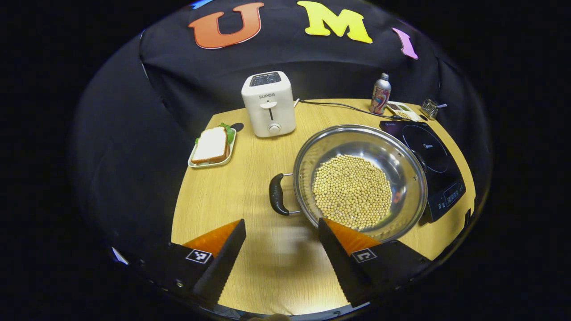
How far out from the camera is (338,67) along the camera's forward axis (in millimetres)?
449

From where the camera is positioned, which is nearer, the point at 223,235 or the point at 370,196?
the point at 223,235

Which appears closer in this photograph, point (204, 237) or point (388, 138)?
point (204, 237)

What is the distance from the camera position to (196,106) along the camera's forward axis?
51.9cm

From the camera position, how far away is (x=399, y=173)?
23.4 cm

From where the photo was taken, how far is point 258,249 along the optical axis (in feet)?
0.681

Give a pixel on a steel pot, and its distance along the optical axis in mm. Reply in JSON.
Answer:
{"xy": [401, 165], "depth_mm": 232}

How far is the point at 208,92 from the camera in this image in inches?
18.91

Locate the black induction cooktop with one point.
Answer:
(430, 156)

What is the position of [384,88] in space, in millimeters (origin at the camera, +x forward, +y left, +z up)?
(330, -344, 287)

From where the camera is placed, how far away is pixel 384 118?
41.5 centimetres

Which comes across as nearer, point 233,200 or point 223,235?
point 223,235

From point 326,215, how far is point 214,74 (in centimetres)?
64.4

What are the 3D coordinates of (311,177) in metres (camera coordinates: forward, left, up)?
(0.275, -0.054, -0.032)

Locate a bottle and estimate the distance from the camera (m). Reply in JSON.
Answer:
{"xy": [381, 94], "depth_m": 0.356}

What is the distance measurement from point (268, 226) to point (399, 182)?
0.290 meters

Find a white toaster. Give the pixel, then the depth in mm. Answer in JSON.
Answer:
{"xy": [269, 104], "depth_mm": 302}

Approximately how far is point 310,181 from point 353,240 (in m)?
0.184

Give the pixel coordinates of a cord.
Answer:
[340,104]

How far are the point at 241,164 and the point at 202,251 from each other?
28.3cm

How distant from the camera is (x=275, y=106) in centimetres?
31.1

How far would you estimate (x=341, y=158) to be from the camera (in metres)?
0.301

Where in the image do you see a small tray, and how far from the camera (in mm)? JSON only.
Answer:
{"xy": [205, 165], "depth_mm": 341}
